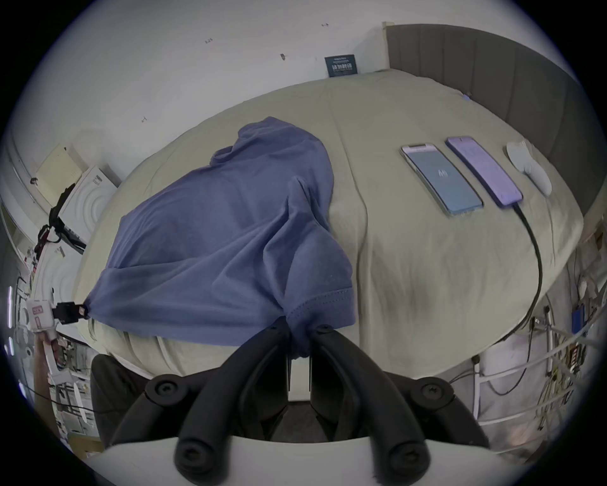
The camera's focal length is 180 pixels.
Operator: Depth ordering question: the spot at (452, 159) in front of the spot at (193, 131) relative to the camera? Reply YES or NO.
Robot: YES
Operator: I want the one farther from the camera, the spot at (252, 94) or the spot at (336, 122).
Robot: spot at (252, 94)
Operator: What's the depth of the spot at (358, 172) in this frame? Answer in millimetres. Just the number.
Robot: 240
